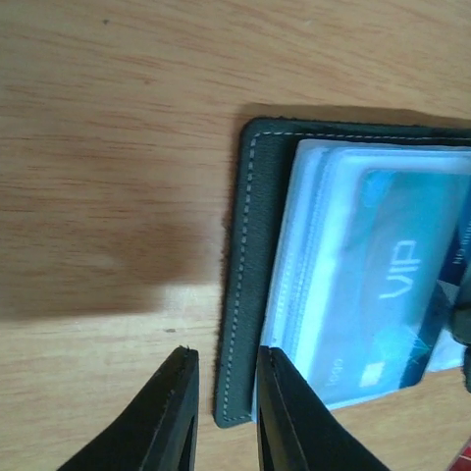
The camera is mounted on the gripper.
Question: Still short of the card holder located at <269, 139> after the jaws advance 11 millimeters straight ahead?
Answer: yes

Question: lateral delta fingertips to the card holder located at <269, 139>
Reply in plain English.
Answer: 10 millimeters to the right, roughly.

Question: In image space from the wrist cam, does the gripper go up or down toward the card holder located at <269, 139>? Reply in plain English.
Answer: Head up to aim at the card holder located at <269, 139>.

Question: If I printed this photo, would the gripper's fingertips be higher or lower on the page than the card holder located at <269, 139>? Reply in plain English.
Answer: In the photo, the gripper's fingertips appear lower than the card holder located at <269, 139>.

